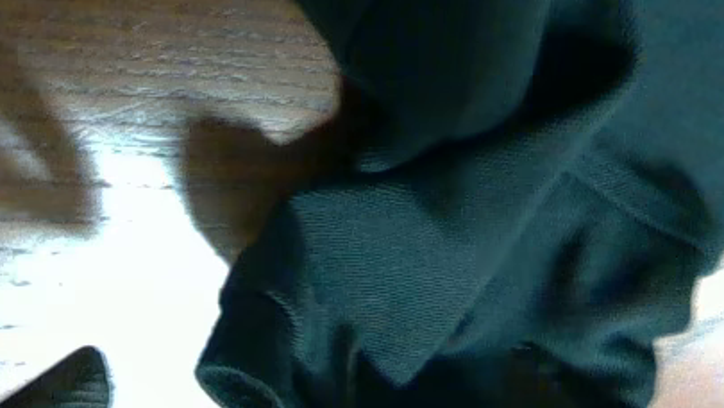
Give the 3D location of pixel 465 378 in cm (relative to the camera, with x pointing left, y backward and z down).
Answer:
(-2.5, -15.1, 4.3)

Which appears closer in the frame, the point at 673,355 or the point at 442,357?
the point at 442,357

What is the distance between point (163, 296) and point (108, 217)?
0.022 m

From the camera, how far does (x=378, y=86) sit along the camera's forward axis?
4.32 inches

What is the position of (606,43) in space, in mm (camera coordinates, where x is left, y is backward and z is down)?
(-52, -127, -34)

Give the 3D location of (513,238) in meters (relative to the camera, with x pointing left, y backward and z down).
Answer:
(-0.031, -0.124, 0.007)

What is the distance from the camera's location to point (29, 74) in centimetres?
9.2

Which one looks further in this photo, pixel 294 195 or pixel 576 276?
pixel 576 276

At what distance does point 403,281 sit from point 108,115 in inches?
2.63

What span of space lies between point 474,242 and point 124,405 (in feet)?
0.285

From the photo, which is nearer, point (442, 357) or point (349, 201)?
point (349, 201)

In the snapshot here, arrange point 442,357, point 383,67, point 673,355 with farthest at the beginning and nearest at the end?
1. point 673,355
2. point 442,357
3. point 383,67

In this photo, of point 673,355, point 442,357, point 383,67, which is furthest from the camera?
point 673,355

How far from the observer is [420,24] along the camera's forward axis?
10.2 centimetres

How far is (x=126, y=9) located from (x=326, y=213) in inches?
2.05

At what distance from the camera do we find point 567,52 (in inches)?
4.87

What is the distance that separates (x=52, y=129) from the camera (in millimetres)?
98

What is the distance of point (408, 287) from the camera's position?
0.124 metres

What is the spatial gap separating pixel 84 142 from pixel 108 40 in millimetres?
19

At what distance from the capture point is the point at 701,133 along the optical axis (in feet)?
0.511

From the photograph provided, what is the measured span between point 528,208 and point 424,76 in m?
0.035

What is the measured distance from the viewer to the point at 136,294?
11.9 centimetres

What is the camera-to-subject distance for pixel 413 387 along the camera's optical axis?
0.471ft
